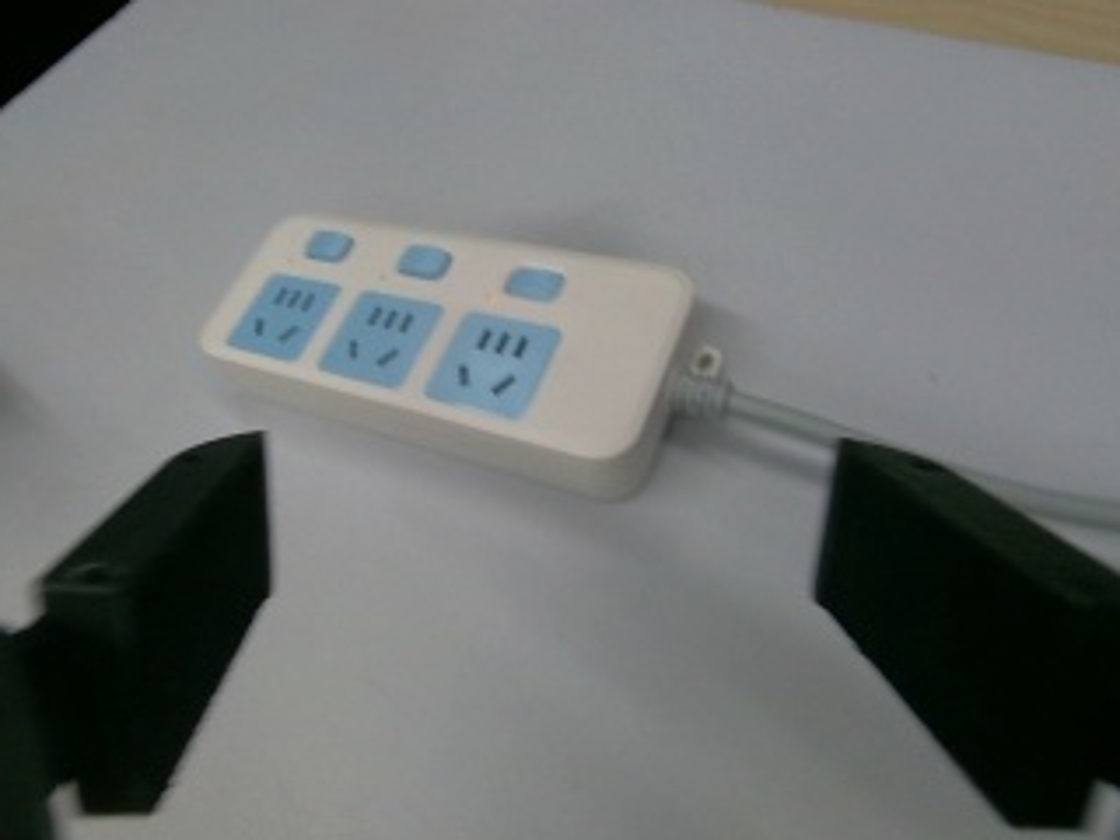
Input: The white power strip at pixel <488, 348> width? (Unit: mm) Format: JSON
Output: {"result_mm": 74}
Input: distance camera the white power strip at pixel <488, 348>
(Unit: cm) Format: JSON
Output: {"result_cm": 23.5}
